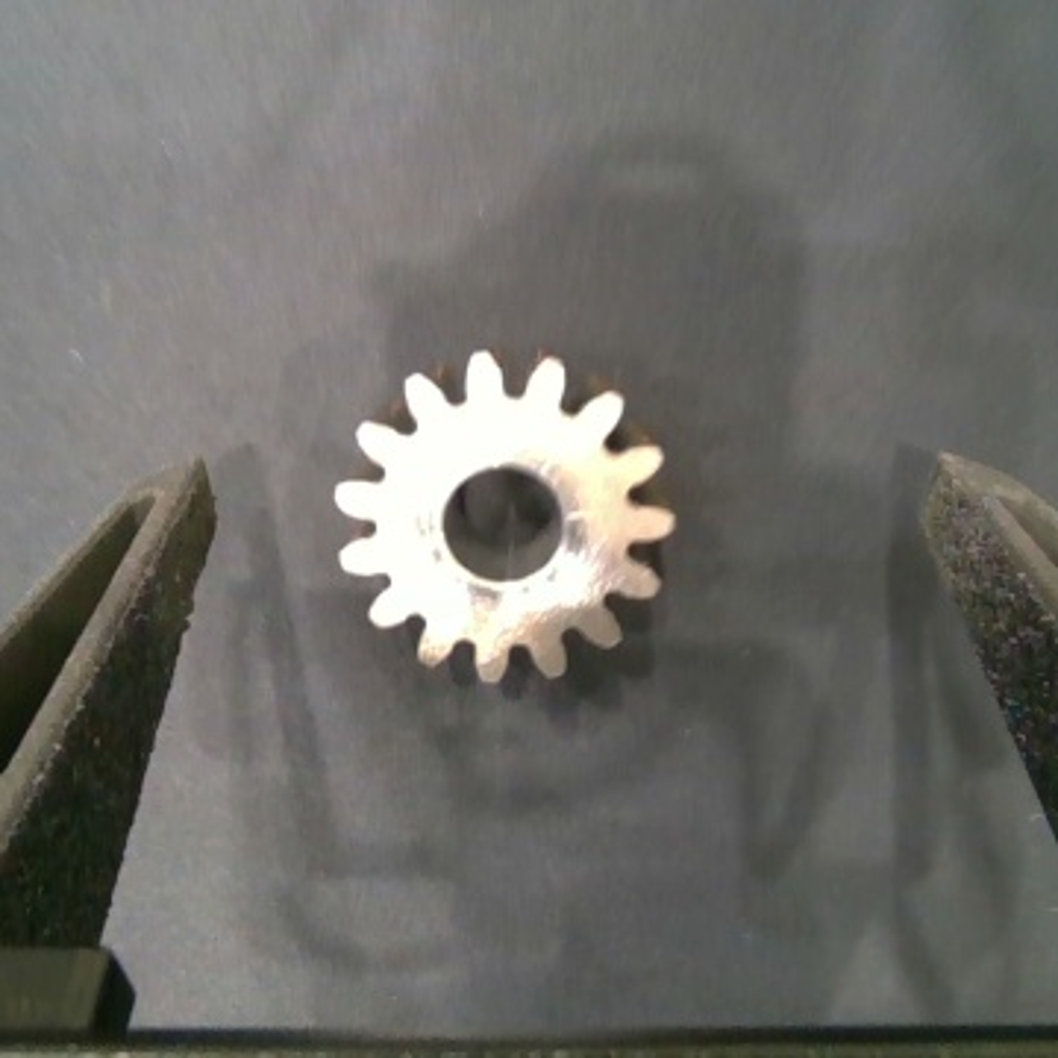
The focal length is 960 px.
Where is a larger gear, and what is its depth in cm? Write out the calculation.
Position in the image: (504, 430)
Endpoints: (489, 352), (516, 645)
Apparent size = √((516 − 489)² + (645 − 352)²) = 294 px
Actual size ≈ 4.1 cm
Depth = focal length × actual size / apparent size = 960 × 4.1 / 294 = 13.4 cm
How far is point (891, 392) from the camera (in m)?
0.138
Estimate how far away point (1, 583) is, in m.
0.151
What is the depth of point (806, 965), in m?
0.159
